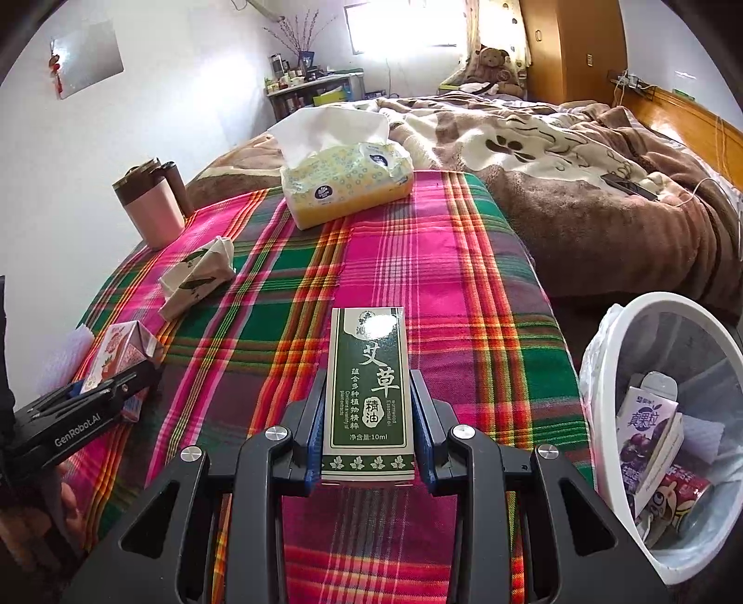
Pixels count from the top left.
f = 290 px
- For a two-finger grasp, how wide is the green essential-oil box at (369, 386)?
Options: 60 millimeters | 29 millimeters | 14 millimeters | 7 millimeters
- 29 millimeters
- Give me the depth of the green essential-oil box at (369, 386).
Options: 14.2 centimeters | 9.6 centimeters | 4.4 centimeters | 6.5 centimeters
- 9.6 centimeters
